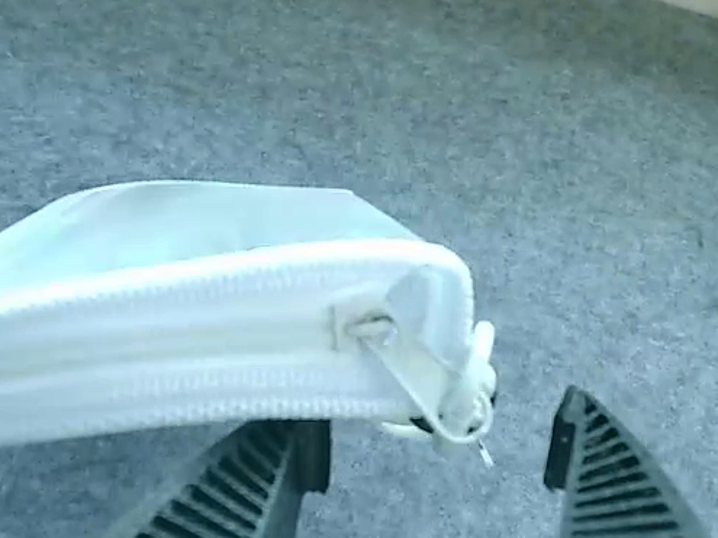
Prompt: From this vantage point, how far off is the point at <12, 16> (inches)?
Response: 13.7 inches from the camera.

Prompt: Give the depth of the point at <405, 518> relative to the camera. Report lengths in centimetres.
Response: 24.8 centimetres, roughly.

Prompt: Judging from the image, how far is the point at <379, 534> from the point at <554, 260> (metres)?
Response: Looks like 0.162 metres.

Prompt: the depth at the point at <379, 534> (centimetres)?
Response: I'd estimate 24.4 centimetres.

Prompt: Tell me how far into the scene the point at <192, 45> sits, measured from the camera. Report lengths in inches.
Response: Roughly 14.2 inches from the viewpoint.

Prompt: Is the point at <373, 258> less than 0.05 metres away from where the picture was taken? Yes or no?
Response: No.

